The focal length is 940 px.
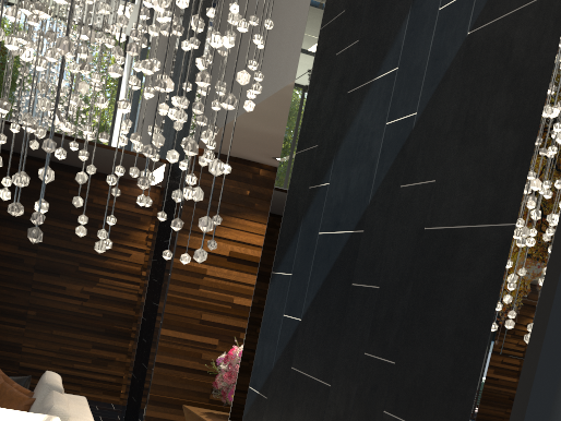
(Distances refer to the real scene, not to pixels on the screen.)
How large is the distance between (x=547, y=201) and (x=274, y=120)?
4009 millimetres

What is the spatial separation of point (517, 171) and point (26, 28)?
743 cm

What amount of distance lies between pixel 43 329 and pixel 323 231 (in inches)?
341

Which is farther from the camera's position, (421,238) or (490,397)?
(421,238)

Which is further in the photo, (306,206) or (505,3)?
(306,206)

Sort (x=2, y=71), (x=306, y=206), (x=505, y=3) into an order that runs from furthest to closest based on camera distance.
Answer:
(x=2, y=71), (x=306, y=206), (x=505, y=3)

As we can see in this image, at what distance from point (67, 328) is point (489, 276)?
33.2ft

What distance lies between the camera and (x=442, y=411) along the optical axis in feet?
7.98

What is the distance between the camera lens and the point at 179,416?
790 cm

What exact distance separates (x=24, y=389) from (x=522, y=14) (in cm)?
512

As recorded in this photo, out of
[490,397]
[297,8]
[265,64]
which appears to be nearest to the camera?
[490,397]

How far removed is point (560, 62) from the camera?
2.33m

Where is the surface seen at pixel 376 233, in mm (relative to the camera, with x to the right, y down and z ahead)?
(323, 81, 3270)

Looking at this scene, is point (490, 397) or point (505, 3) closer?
point (490, 397)

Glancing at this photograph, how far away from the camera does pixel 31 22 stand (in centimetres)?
333

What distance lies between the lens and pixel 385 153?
337 cm

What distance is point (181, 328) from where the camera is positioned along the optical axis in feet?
26.1

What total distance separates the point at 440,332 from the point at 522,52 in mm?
727

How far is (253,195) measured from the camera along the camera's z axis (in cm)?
812

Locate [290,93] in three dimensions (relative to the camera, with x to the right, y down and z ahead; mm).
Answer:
(56, -586, 5260)

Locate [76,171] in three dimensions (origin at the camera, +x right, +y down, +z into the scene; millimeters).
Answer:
(-2475, -430, 12021)

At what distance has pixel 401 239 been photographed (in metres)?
3.03

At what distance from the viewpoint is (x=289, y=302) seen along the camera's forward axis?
4.14 metres
